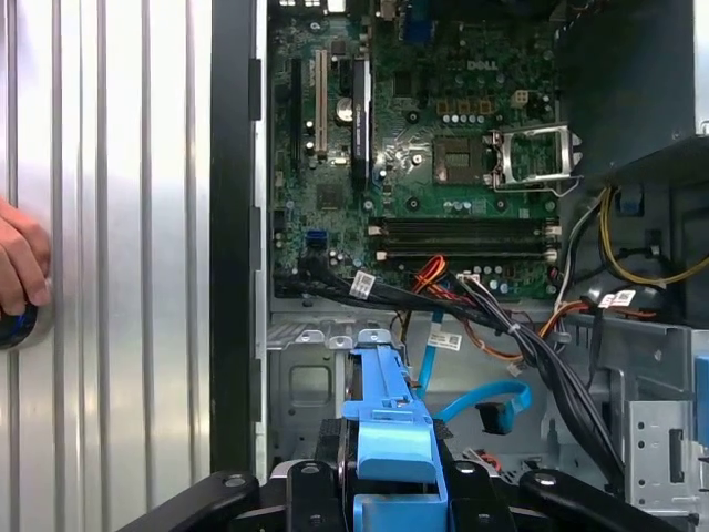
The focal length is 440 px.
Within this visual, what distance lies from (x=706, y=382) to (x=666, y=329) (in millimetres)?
32

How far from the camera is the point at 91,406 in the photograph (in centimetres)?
38.8

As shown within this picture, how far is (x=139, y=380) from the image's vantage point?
389 millimetres

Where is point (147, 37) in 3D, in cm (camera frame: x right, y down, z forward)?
(-18.5, -21.2, 39.5)

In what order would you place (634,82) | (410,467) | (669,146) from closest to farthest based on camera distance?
(410,467) < (669,146) < (634,82)

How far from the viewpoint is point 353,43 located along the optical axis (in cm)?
37.8

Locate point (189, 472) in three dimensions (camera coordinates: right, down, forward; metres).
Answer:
(-0.144, 0.180, 0.389)

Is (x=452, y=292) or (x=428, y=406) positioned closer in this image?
(x=452, y=292)

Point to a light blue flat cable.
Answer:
(514, 389)

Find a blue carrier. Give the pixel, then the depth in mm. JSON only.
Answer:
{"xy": [387, 411], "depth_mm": 122}

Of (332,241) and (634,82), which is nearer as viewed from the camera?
(634,82)

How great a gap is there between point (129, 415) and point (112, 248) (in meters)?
0.15

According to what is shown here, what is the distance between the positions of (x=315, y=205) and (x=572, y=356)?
239 mm

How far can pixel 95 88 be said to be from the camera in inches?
15.44

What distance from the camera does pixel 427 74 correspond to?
38.0cm

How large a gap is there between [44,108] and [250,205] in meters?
0.31

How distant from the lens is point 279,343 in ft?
0.78

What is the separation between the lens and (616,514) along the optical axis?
0.09 meters

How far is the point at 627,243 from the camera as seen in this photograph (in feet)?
1.27
